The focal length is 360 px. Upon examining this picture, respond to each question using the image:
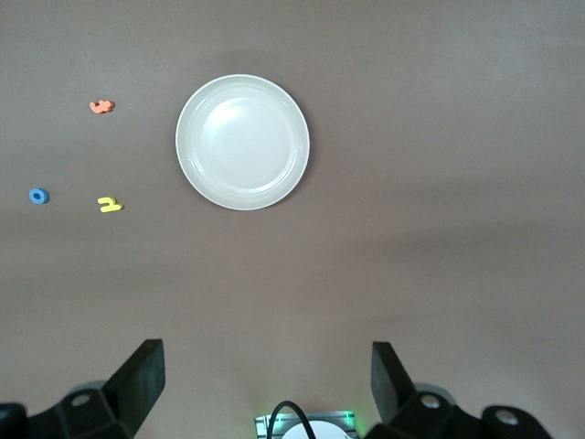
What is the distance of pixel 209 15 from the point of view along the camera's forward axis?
500 mm

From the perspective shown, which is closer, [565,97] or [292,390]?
[565,97]

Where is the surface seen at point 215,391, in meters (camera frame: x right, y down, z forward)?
(-0.154, 0.330, 0.679)

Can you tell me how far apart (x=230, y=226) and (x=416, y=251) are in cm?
31.4

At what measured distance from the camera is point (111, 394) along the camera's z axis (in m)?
0.11

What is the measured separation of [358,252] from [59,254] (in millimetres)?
513

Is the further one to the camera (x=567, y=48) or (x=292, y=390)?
(x=292, y=390)

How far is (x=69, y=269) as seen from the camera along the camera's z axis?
61.2 centimetres

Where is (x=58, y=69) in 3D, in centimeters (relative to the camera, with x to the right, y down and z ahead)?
(-35.3, -22.5, 52.2)

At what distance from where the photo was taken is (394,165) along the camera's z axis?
21.96 inches

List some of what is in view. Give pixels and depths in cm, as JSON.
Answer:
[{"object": "beige plate", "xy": [242, 142], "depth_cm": 54.5}]

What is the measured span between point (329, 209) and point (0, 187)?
0.54 m

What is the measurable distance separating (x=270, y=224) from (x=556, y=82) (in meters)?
0.48

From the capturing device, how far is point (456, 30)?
19.81 inches

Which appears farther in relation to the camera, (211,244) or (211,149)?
(211,244)

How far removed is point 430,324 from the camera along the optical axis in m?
0.63

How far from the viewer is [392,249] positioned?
1.953ft

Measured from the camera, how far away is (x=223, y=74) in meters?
0.52
